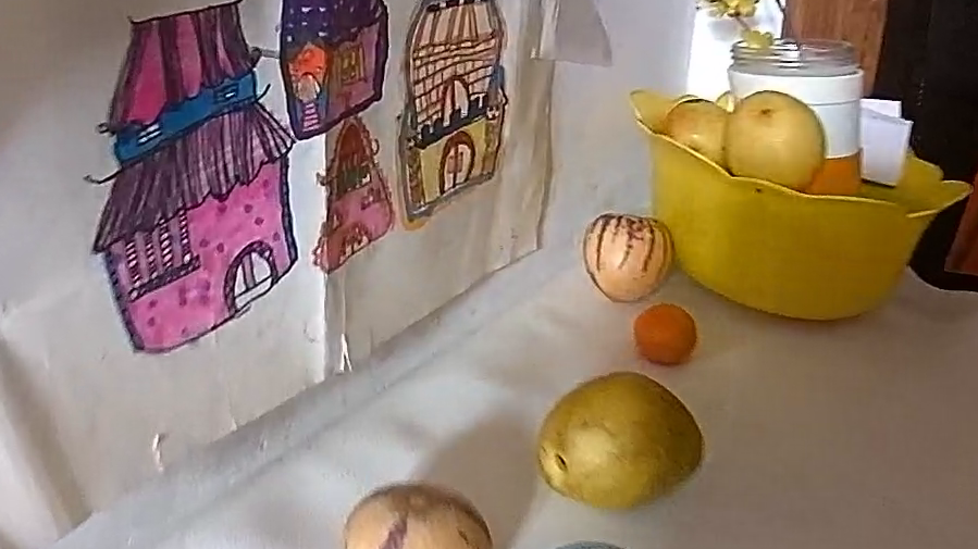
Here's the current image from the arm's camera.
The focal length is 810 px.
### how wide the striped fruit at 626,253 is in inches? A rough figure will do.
roughly 2in

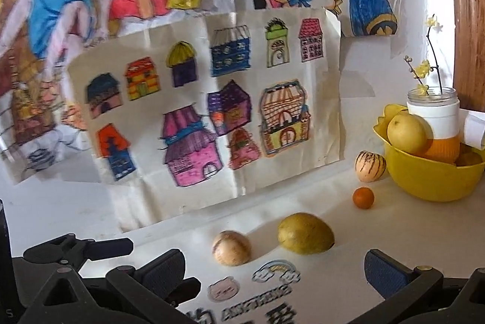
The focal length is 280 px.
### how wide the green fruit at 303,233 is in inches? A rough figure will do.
roughly 3in

